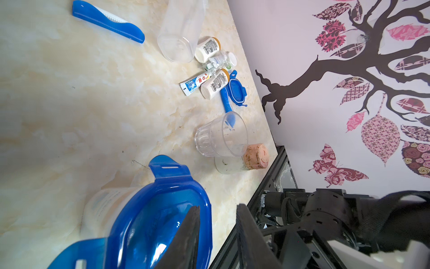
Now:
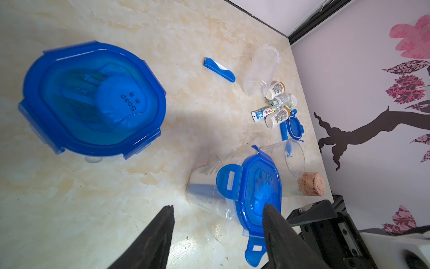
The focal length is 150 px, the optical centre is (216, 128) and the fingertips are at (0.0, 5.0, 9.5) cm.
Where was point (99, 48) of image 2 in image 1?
out of view
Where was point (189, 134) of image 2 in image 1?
[68, 144]
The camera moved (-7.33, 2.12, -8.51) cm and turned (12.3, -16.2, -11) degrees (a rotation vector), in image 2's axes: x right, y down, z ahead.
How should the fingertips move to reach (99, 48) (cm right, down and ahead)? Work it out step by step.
In image 1: out of view, so can't triangulate
Estimated depth ≈ 11.7 cm
Right of the camera ≈ -9.2 cm
Down from the camera ≈ -5.9 cm
From the fingertips = (right, down, depth) - fingertips = (-9.2, -5.9, 11.7) - (0.0, 5.0, 9.5) = (-9.2, -10.9, 2.2) cm
If I closed now, would that point be between the fingertips? no
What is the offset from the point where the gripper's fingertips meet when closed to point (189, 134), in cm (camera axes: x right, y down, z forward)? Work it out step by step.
In image 1: (68, 144)
Lens distortion: small
With the camera's turn undone = (68, 144) rotated by (-12.3, 16.2, 11) degrees = (129, 151)
Parallax in x = 129 - 189 = -60 px
Pixels from centre = 129 - 216 = -87 px
Depth = (focal length * move right - pixels from centre * move ahead) / parallax = (150 * (-7.33) - (-87) * (-8.51)) / (-60) = (-1099.5 - 740.37) / (-60) = -1839.87 / (-60) = 30.7 cm
Right of the camera = (x - centre x) * depth / focal length = (189 - 216) * 30.7 / 150 = -5.5 cm
Down from the camera = (y - centre y) * depth / focal length = (134 - 128) * 30.7 / 150 = 1.2 cm
From the fingertips = (right, down, depth) - fingertips = (-5.5, 1.2, 30.7) - (0.0, 5.0, 9.5) = (-5.5, -3.8, 21.2) cm
If I closed now, would that point be between the fingertips? no
